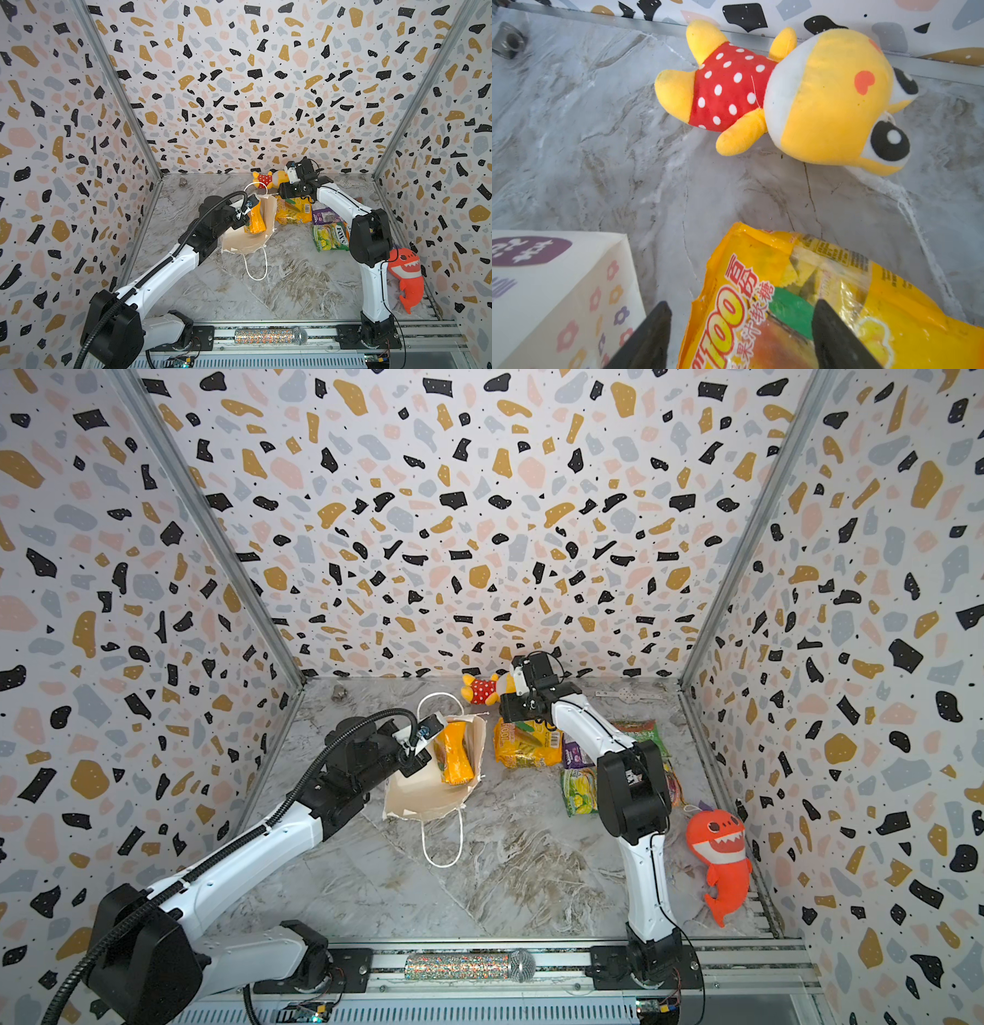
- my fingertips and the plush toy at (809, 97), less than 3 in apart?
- No.
